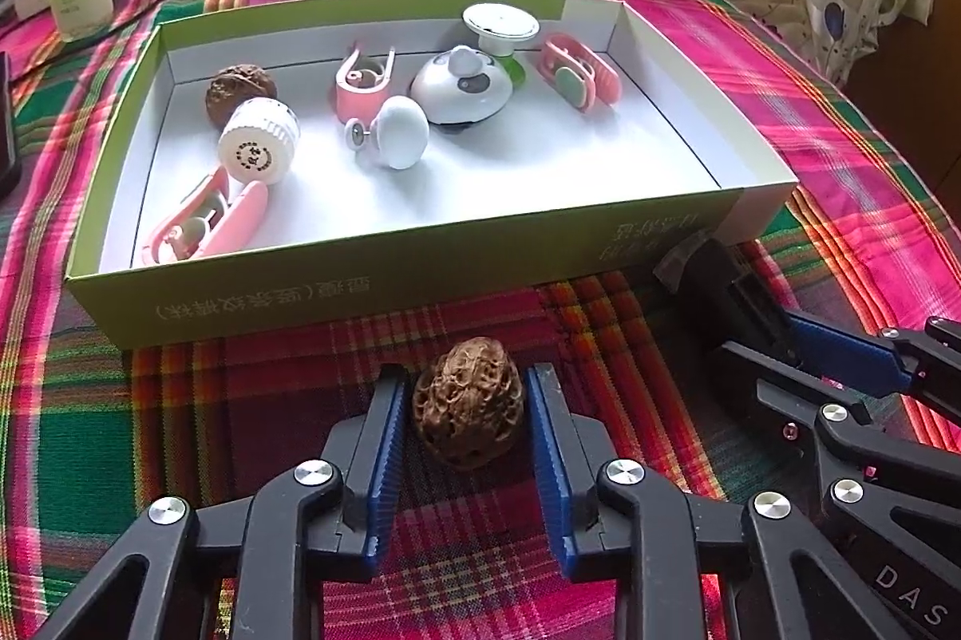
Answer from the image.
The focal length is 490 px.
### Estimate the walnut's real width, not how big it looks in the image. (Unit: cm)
About 2.6cm

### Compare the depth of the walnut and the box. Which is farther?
The box

